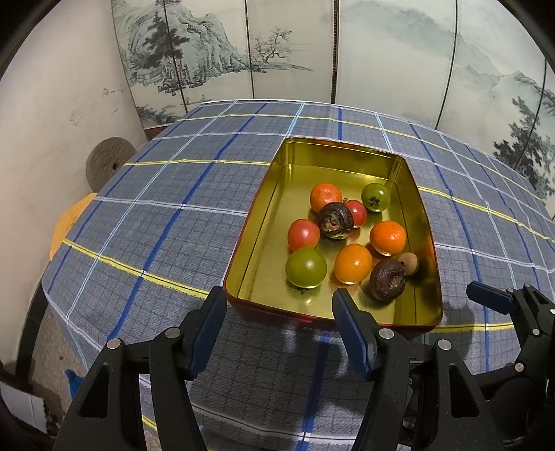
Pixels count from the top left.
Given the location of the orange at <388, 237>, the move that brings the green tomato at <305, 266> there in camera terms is 8.7 centimetres to the right, 2.4 centimetres up and 1.7 centimetres forward.
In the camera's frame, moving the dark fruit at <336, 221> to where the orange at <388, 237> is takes 5.2 centimetres to the right, 1.5 centimetres down and 1.2 centimetres back.
